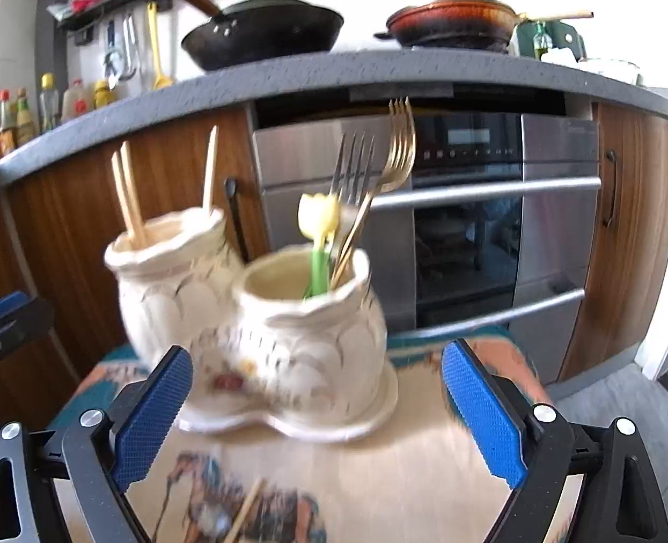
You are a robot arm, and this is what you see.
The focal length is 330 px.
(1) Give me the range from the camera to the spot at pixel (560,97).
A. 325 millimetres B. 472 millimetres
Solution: B
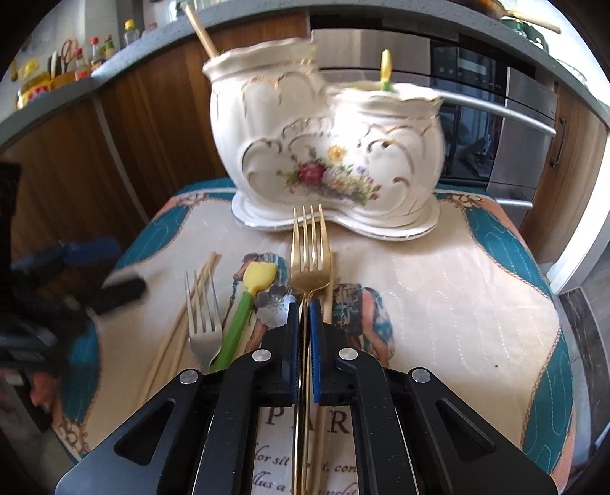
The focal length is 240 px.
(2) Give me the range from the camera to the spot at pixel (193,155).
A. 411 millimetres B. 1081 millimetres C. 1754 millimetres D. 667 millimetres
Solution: A
